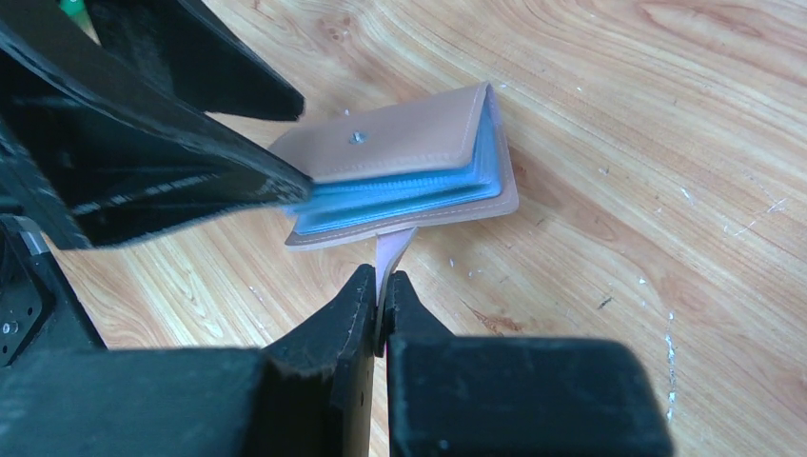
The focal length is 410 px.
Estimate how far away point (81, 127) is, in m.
0.115
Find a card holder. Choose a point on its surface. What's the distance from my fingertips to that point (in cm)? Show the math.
Where the fingertips would meet: at (383, 275), depth: about 14.9 cm
Card holder: at (407, 167), depth: about 15.9 cm
Ahead = object depth - fingertip depth = 15.9 - 14.9 = 1.0 cm
Right of the fingertips: about 0.9 cm
Down from the fingertips: about -4.1 cm
Distance = sqrt(ahead^2 + right^2 + down^2) = sqrt(1.0^2 + 0.9^2 + (-4.1)^2) = 4.3 cm
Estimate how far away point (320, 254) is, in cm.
23.2
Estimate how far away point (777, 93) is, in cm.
16.1
